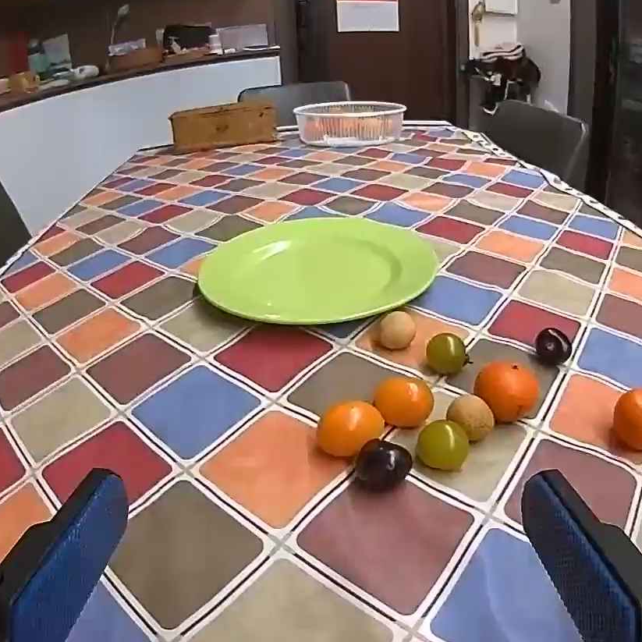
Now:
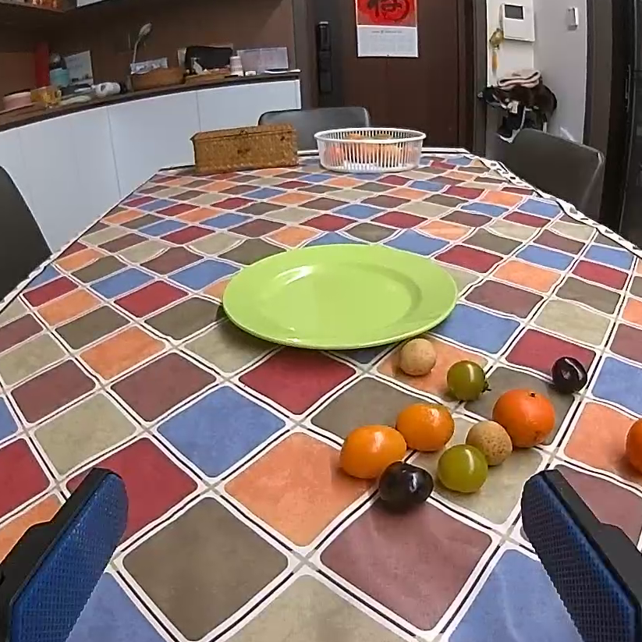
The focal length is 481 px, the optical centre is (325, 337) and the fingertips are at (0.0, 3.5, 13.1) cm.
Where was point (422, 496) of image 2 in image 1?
[401, 474]
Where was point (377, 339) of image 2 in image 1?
[356, 313]
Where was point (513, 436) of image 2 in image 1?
[496, 410]
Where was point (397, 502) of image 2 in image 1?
[375, 481]
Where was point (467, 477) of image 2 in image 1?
[448, 453]
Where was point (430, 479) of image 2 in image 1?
[409, 456]
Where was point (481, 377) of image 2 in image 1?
[462, 349]
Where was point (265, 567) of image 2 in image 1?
[240, 551]
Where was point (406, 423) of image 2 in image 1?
[384, 399]
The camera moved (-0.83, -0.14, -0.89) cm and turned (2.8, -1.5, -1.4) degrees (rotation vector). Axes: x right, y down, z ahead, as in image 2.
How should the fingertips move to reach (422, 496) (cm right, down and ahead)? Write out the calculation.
Match in image 1: (401, 474)
Lens distortion: too large to triangulate
Depth by eye ≈ 23.9 cm
Right of the camera ≈ 5.1 cm
Down from the camera ≈ 8.4 cm
From the fingertips = (right, down, depth) - fingertips = (5.1, 8.4, 23.9) - (0.0, 3.5, 13.1) = (5.1, 4.9, 10.8) cm
Between the fingers? no
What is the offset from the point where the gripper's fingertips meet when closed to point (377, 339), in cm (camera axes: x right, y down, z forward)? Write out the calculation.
Match in image 1: (356, 313)
Lens distortion: small
With the camera's turn undone = (356, 313) rotated by (-2.8, 1.5, 1.4) degrees = (369, 337)
Parallax in x = 369 - 377 = -8 px, too small to triangulate
Depth by eye ≈ 36.4 cm
Right of the camera = (x - centre x) · depth / focal length = (377 - 325) · 36.4 / 481 = 3.9 cm
Down from the camera = (y - centre y) · depth / focal length = (339 - 337) · 36.4 / 481 = 0.2 cm
From the fingertips = (right, down, depth) - fingertips = (3.9, 0.2, 36.4) - (0.0, 3.5, 13.1) = (3.9, -3.3, 23.3) cm
Between the fingers? no
